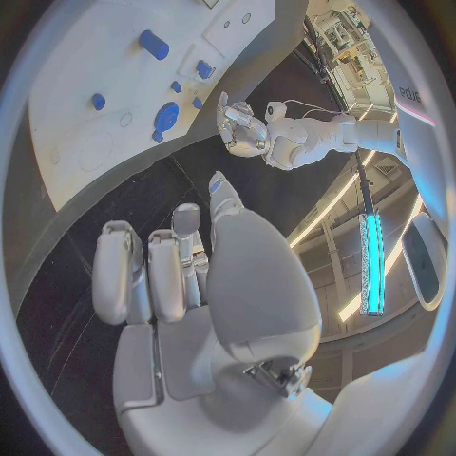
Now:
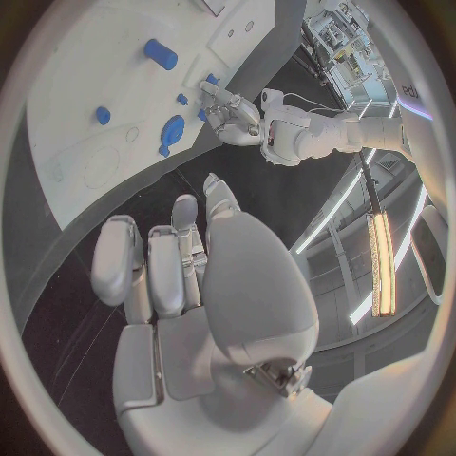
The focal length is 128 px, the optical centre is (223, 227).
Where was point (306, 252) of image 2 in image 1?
[299, 247]
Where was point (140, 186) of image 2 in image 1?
[133, 171]
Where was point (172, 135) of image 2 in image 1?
[166, 121]
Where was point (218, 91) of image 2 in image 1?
moved
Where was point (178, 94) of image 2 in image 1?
[172, 82]
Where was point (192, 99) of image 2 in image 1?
[186, 86]
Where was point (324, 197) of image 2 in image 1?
[319, 193]
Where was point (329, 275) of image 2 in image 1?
[320, 272]
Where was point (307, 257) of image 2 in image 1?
[299, 252]
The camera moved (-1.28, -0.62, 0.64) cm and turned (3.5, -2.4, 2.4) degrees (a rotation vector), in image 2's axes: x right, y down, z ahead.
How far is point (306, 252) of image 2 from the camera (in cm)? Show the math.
Same point in image 1: (299, 247)
Lens distortion: too large to triangulate
Depth by eye ≈ 268.2 cm
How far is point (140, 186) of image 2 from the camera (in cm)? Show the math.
Same point in image 1: (133, 171)
Lens distortion: too large to triangulate
Depth by eye ≈ 28.0 cm
